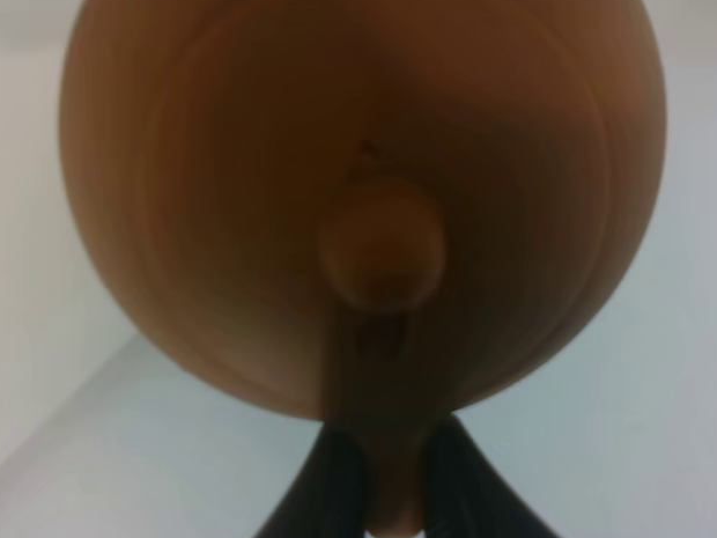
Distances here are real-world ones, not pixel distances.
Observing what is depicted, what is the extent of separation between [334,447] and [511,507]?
0.03 metres

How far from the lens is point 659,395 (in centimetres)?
27.7

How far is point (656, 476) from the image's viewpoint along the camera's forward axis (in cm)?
28.7

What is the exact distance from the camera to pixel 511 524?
0.08m

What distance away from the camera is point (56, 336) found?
0.32 m

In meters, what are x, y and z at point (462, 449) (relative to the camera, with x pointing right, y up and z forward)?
(0.015, -0.026, 0.101)

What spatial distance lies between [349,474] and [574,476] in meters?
0.23

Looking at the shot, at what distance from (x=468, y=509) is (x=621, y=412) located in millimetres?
221

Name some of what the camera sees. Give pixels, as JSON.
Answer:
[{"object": "brown teapot", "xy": [362, 166]}]

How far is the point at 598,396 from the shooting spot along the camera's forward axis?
0.28m

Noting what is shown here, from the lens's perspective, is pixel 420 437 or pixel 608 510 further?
pixel 608 510

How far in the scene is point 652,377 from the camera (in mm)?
276

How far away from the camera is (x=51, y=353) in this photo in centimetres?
32.1

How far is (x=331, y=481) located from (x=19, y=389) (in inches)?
11.43

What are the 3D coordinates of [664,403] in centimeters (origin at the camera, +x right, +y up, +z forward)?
(12.1, -5.3, 27.8)

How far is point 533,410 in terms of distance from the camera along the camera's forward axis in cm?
29.2
